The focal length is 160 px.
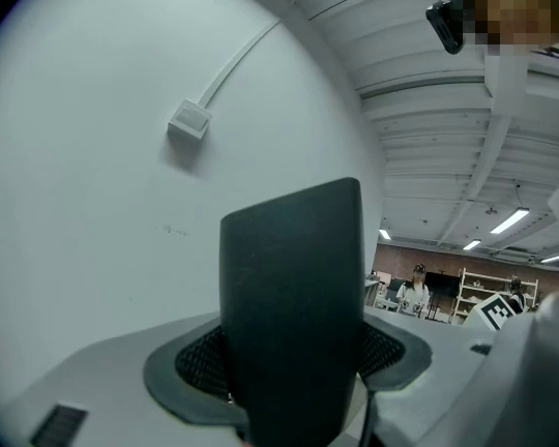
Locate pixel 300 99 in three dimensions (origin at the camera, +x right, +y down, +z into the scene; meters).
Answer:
(0.089, -0.591, 0.641)

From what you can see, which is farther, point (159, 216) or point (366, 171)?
point (366, 171)

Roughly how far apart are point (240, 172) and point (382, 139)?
2088mm

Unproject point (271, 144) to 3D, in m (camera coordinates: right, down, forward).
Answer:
(-0.032, -0.293, 0.552)

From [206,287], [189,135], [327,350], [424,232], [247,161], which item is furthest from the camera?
[424,232]

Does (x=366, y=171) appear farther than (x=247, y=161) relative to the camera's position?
Yes

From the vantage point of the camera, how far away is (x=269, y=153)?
549 mm

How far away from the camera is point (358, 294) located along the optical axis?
0.232 feet

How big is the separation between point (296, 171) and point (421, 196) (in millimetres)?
3222

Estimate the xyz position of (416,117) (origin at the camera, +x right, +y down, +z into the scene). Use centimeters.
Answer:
(140.5, -117.0, 113.1)

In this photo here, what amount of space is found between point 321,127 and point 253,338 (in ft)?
3.080

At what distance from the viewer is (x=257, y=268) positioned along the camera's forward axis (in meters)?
0.085

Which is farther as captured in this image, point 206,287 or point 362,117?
point 362,117

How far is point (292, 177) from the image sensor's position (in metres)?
0.636

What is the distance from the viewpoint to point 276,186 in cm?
58.3

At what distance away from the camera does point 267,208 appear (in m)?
0.091

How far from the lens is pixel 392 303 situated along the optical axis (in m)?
2.455

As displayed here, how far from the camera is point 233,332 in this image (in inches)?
3.30

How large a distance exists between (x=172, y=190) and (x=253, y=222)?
0.371 meters

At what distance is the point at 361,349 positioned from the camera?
0.072m

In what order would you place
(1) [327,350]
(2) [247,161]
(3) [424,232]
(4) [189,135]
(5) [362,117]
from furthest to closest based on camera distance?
1. (3) [424,232]
2. (5) [362,117]
3. (2) [247,161]
4. (4) [189,135]
5. (1) [327,350]

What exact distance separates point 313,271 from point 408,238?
6694mm

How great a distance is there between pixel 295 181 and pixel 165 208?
19.04 inches
